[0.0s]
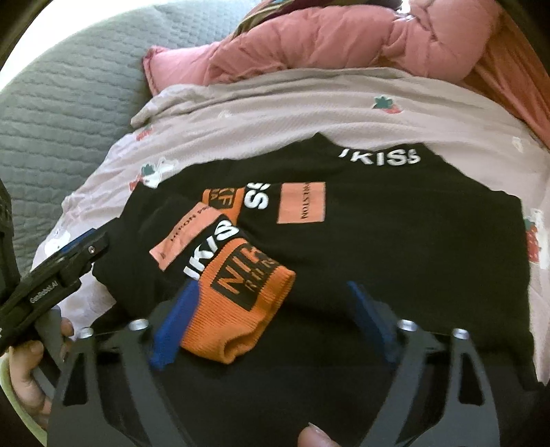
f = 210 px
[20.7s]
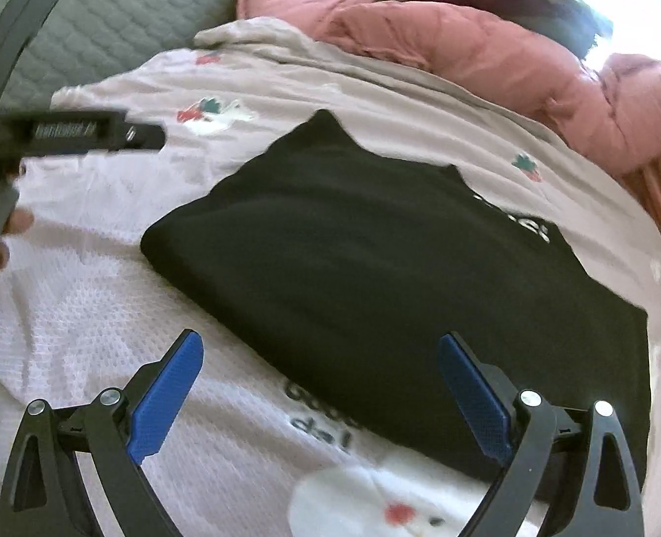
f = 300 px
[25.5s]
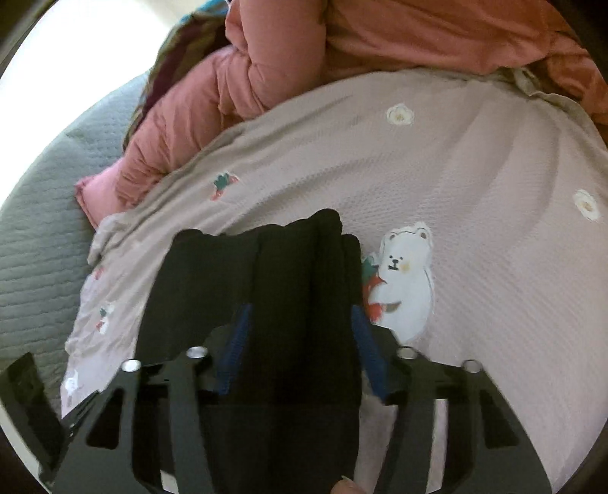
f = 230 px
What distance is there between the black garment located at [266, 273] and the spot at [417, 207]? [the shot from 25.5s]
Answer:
12.9cm.
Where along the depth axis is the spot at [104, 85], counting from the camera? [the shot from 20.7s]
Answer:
32.5cm.
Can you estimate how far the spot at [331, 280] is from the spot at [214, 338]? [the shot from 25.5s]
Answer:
8.7cm.
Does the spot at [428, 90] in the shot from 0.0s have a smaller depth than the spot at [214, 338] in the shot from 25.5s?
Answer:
No.
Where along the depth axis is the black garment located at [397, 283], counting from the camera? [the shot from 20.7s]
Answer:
16.8cm.
